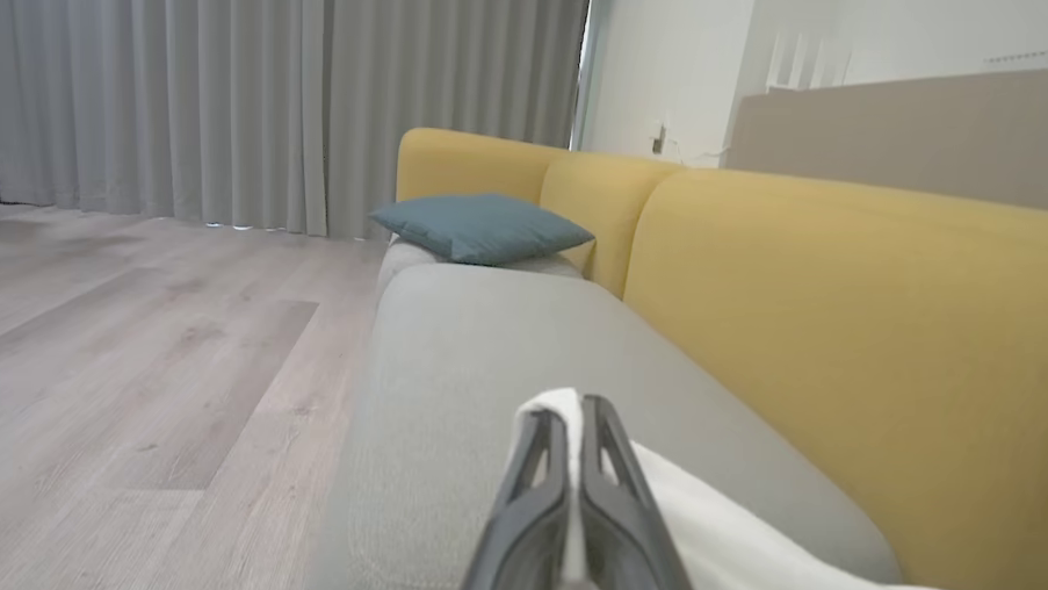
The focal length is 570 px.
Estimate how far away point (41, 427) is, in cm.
108.0
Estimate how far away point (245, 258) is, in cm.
251.4
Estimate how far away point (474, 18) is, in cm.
307.2
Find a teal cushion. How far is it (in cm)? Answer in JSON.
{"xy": [474, 228], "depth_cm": 146.6}
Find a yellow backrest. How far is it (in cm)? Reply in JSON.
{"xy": [1016, 365], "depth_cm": 51.5}
